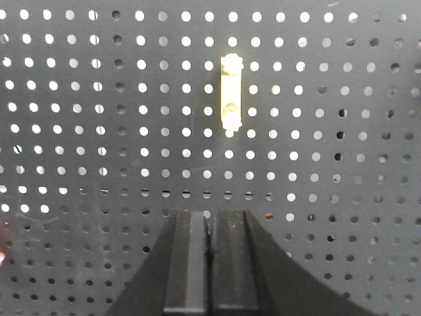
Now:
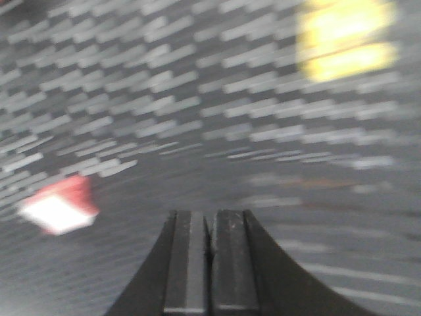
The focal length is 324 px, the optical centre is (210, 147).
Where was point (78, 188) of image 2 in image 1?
out of view
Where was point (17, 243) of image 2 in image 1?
out of view
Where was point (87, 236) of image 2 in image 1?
[5, 277]
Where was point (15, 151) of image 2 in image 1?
out of view
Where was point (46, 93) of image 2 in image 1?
out of view
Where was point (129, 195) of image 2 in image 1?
[49, 233]
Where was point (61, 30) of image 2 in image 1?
out of view
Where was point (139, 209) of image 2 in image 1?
[58, 246]
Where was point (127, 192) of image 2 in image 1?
[47, 231]
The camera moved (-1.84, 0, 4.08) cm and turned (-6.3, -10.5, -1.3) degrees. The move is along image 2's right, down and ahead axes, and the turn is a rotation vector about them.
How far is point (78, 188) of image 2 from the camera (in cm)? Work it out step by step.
Match in image 1: out of view, so can't triangulate
Estimated depth ≈ 25.5 cm
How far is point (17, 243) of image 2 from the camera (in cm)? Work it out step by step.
Match in image 1: out of view, so can't triangulate
Estimated depth ≈ 29.4 cm
